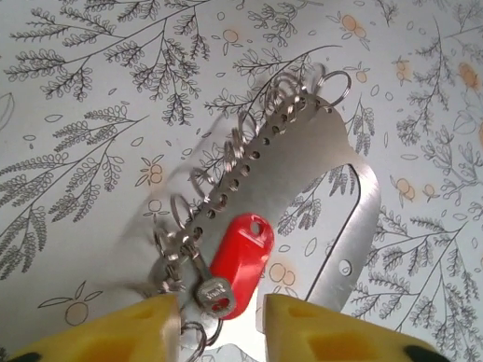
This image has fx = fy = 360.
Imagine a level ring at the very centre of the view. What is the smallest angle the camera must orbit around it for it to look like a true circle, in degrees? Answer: Approximately 30°
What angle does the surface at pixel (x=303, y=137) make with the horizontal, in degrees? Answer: Approximately 0°
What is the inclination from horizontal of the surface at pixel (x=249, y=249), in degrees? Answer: Approximately 7°
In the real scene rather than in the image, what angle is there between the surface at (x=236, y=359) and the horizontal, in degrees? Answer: Approximately 0°
